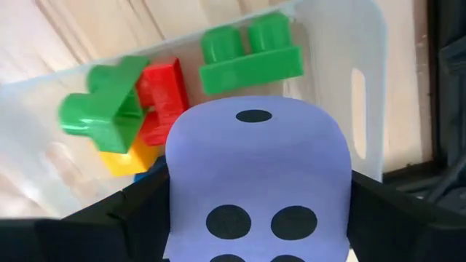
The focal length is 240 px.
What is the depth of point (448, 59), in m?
0.150
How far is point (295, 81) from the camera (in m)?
0.186
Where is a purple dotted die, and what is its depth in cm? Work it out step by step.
Pixel: (259, 161)
Endpoints: (170, 179), (350, 179)
Size in the image = 350 - 170 = 180 px
True size ≈ 6.3 cm
Distance = focal length * true size / size in the image = 240 * 6.3 / 180 = 8.4 cm
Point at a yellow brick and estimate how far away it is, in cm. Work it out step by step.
Pixel: (127, 164)
Endpoints: (108, 167), (158, 146)
Size in the image = sqrt((158 - 108)^2 + (167 - 146)^2) = 54 px
True size ≈ 4.0 cm
Distance = focal length * true size / size in the image = 240 * 4.0 / 54 = 17.8 cm
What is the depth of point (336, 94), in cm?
18.9
